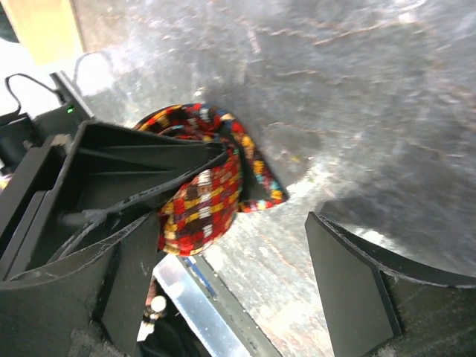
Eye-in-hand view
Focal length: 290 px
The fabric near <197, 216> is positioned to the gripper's left.
